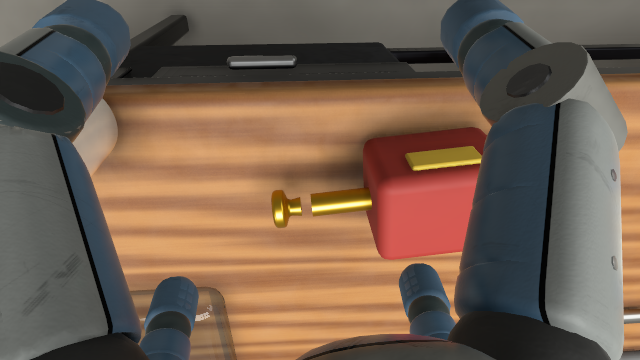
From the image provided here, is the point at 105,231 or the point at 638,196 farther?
the point at 638,196

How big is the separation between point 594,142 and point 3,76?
0.102 meters

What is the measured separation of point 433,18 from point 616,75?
716mm

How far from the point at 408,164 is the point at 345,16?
31.74 inches

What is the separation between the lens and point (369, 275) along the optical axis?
46.7cm

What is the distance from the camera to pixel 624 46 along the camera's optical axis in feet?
2.863

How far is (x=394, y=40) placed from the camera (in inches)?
40.57

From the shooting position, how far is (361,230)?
0.425m

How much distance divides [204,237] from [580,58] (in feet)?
1.312

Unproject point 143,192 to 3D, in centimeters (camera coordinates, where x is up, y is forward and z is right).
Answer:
(-1.3, 37.6, -18.2)

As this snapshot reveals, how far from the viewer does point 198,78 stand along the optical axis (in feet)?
1.419

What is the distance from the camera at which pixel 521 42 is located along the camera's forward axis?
0.278 feet

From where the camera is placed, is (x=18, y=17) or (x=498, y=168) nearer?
(x=498, y=168)

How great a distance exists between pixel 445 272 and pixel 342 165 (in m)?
0.218

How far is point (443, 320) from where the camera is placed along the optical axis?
15.5cm

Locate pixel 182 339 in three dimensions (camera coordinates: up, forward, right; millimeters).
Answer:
(-66, 152, -57)

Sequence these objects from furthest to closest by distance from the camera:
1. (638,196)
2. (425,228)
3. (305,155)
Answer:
1. (638,196)
2. (305,155)
3. (425,228)

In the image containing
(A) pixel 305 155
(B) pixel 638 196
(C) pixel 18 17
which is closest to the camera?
(A) pixel 305 155

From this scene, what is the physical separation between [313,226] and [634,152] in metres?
0.357

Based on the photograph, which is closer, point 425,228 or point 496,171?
point 496,171

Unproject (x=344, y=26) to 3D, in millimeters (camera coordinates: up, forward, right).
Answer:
(421, 1001, 67)

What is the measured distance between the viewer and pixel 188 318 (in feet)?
0.548

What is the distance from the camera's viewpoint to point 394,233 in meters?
0.311
